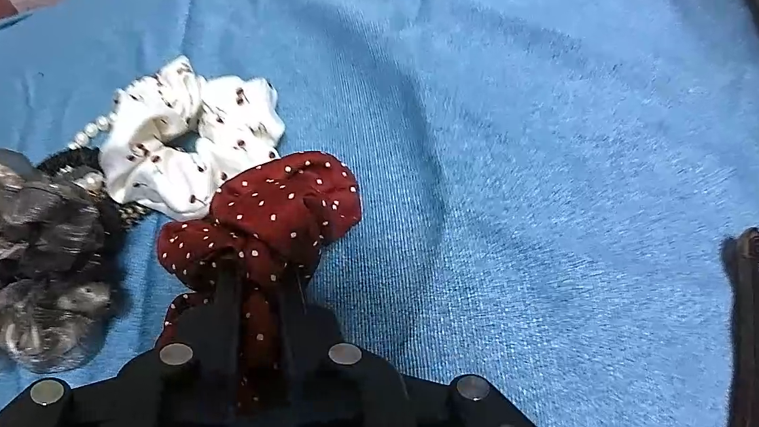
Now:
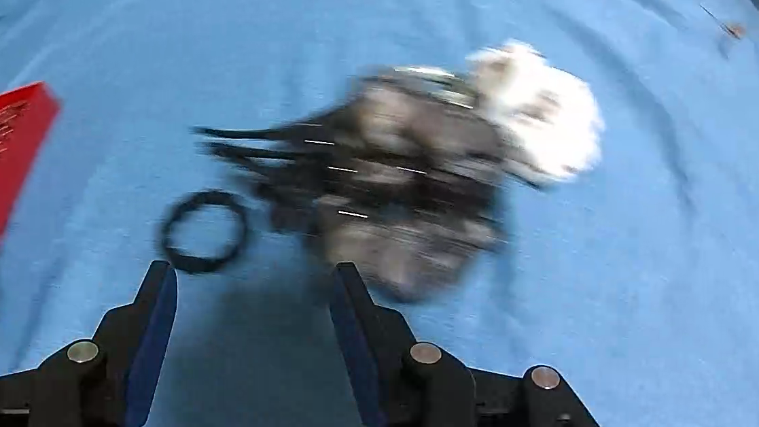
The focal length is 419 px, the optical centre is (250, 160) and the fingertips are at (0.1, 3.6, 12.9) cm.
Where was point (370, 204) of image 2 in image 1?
[12, 278]
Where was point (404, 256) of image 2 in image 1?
[19, 330]
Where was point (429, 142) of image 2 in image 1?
[4, 219]
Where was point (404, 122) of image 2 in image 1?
out of view
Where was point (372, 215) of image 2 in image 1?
out of view
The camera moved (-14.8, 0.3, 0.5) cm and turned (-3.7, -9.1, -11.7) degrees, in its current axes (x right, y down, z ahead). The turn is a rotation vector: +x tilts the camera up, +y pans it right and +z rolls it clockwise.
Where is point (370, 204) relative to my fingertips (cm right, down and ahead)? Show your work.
Same point in image 1: (12, 278)
Lens distortion: too large to triangulate
Estimated depth ≈ 17.2 cm
Right of the camera ≈ 5.1 cm
Down from the camera ≈ 1.8 cm
Offset = (right, down, depth) − fingertips = (5.1, 1.8, 17.2) − (0.1, 3.6, 12.9) = (5.0, -1.8, 4.3) cm
Would the fingertips close on that exact spot? no
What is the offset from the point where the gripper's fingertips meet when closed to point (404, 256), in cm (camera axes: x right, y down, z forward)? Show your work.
Same point in image 1: (19, 330)
Lens distortion: too large to triangulate
Estimated depth ≈ 16.0 cm
Right of the camera ≈ 6.3 cm
Down from the camera ≈ 3.9 cm
Offset = (right, down, depth) − fingertips = (6.3, 3.9, 16.0) − (0.1, 3.6, 12.9) = (6.2, 0.3, 3.1) cm
Would the fingertips close on that exact spot? no
